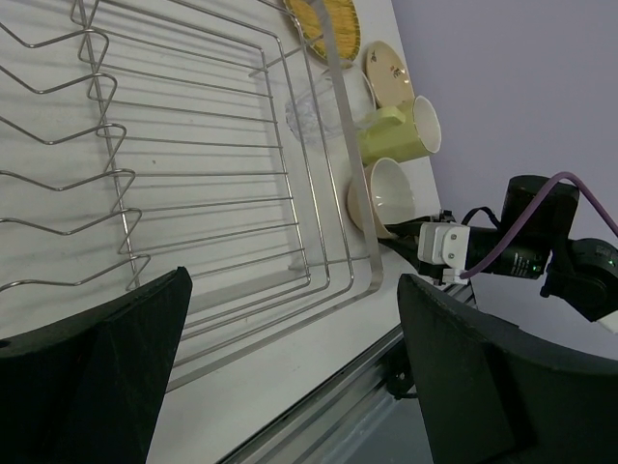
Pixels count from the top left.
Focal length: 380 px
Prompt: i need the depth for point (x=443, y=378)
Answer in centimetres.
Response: 9.9 centimetres

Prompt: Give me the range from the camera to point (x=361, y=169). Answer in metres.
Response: 0.392 metres

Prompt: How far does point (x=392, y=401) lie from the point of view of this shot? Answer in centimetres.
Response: 55.7 centimetres

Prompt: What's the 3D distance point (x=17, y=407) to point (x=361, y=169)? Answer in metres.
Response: 0.359 metres

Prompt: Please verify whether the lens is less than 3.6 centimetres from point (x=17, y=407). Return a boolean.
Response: false

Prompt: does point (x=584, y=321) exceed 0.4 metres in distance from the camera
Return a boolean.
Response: true

